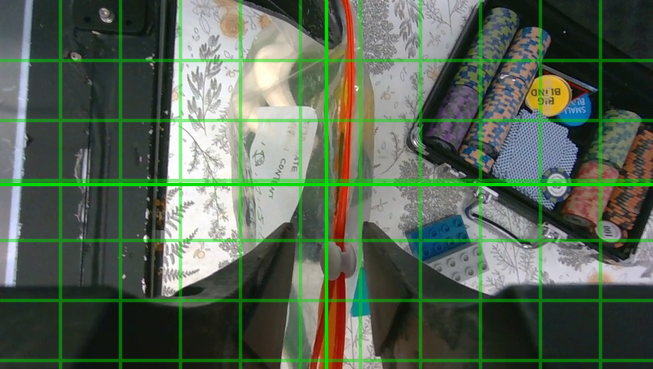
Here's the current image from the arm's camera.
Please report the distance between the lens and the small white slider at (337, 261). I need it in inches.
The depth is 5.5 inches.
